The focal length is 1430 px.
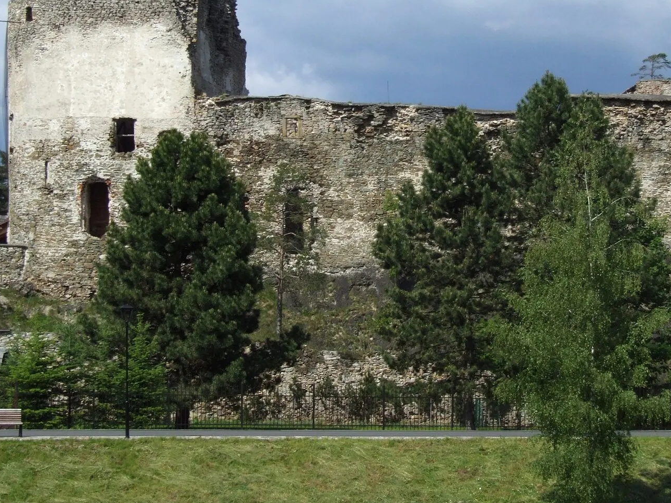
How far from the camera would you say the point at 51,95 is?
4758 cm

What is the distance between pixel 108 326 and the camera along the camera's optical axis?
1365 inches

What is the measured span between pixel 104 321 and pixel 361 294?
11000 mm

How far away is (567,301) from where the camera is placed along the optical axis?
90.5ft

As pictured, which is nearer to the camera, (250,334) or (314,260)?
(250,334)

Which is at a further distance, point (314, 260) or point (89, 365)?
point (314, 260)

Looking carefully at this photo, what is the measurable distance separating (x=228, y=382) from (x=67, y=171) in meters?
15.9

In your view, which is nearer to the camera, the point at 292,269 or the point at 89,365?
the point at 89,365

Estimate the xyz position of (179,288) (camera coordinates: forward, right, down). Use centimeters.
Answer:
(3531, -382, 91)

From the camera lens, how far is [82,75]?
47324 mm

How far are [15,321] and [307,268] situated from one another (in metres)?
9.19

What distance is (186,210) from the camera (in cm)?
3633

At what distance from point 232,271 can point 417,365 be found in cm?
526

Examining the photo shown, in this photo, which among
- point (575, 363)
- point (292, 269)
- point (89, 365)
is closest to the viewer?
point (575, 363)

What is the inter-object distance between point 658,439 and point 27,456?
13.5 m

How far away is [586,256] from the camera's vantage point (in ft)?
90.6

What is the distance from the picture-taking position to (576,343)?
90.1 ft

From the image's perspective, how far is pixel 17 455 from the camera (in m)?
28.8

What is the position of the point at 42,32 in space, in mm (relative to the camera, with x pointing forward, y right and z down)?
(47688, -9723, -7267)

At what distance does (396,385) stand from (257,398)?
4.07 metres

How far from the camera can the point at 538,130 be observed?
39.8 meters

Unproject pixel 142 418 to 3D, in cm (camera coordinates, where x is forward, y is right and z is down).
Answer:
(3362, -447, 388)

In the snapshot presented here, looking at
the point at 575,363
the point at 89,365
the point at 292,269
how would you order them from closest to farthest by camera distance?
the point at 575,363 → the point at 89,365 → the point at 292,269
